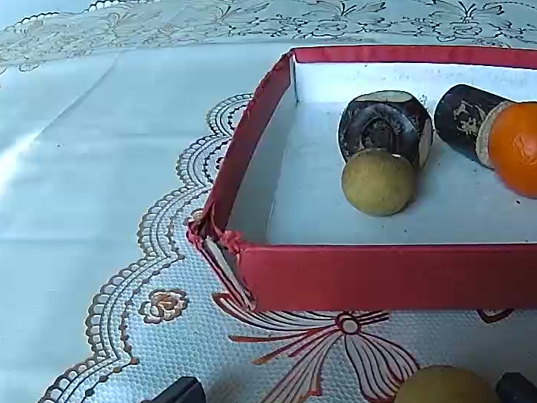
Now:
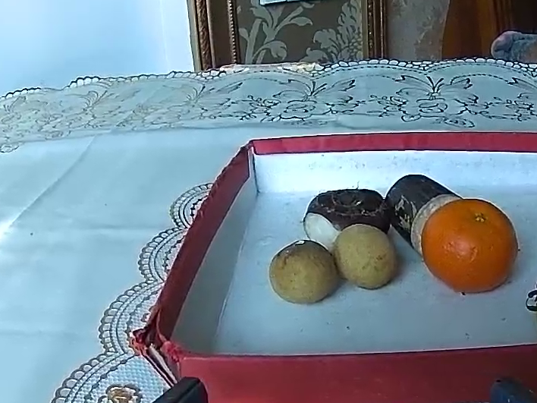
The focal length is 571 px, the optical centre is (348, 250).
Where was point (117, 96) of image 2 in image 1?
[140, 17]
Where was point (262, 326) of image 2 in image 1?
[314, 227]
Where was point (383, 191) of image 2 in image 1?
[431, 102]
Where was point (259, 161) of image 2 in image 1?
[300, 69]
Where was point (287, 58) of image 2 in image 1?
out of view
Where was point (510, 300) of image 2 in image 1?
out of view
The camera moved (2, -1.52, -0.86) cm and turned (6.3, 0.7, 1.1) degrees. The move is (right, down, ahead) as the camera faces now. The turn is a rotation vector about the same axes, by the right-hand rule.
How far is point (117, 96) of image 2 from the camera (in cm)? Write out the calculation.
Match in image 1: (140, 17)
Lens distortion: too large to triangulate
Depth ≈ 57.9 cm
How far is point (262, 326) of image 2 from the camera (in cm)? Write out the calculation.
Match in image 1: (314, 227)
Lens distortion: small
Corrected for the turn = (314, 227) rotated by (-6.3, -0.7, -1.1) degrees = (307, 291)
Parallax in x = 307 − 262 = 45 px
Pixels from centre = 307 − 348 = -41 px
Depth = (focal length × move right − pixels from centre × move ahead) ÷ parallax = (571 × 2 − (-41) × (-0.86)) ÷ 45 = (1142 − 35.26) ÷ 45 = 1106.74 ÷ 45 = 24.6 cm
